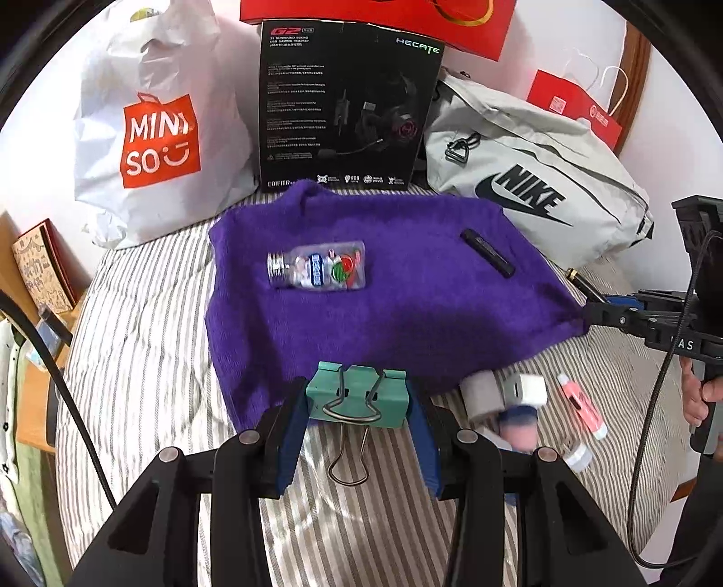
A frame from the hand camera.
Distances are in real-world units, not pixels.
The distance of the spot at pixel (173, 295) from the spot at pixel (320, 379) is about 20.0 cm.
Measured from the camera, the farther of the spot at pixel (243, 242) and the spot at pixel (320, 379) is the spot at pixel (243, 242).
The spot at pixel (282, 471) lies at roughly 6.6 cm from the camera.
